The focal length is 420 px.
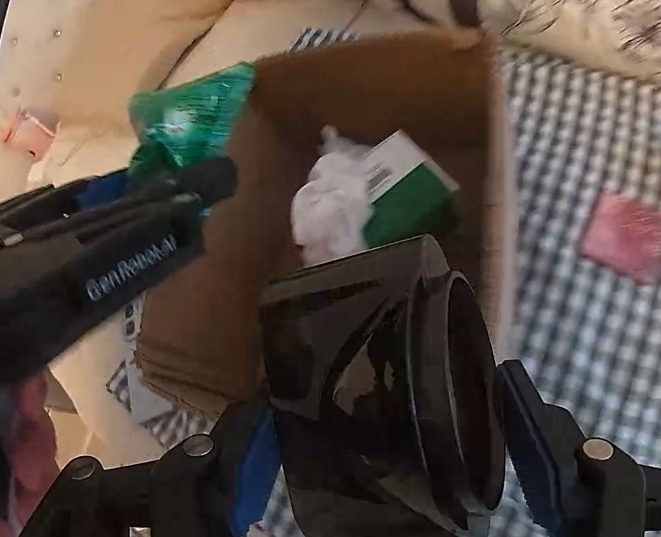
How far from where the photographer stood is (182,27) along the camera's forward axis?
69.0 cm

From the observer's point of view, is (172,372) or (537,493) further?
(172,372)

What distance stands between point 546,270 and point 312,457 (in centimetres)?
28.4

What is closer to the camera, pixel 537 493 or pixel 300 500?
pixel 537 493

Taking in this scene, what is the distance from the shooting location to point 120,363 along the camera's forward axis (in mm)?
495

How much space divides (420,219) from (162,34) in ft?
2.291

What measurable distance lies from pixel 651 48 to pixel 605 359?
310 millimetres

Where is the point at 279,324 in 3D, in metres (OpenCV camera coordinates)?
(-0.013, 0.014, 0.102)

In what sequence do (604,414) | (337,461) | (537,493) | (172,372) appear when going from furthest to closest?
(172,372)
(604,414)
(337,461)
(537,493)

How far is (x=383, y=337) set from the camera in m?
0.089

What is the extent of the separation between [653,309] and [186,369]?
1.225ft

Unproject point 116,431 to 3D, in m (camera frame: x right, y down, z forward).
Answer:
(-0.286, 0.209, 0.467)

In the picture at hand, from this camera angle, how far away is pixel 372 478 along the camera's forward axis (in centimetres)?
8.4

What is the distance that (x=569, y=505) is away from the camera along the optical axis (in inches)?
2.21

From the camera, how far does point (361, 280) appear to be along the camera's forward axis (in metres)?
0.097

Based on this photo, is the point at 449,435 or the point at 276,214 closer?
the point at 449,435

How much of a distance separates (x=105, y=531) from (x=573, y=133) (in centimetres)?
42.5

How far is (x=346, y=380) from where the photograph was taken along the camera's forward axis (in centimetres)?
8.9

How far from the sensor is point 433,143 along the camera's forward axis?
0.348 m

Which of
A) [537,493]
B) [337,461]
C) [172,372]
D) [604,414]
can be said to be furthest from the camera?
[172,372]

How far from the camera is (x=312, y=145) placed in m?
0.367

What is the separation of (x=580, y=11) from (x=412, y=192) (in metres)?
0.283

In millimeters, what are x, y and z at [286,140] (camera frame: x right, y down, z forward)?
(-40, -111, 356)
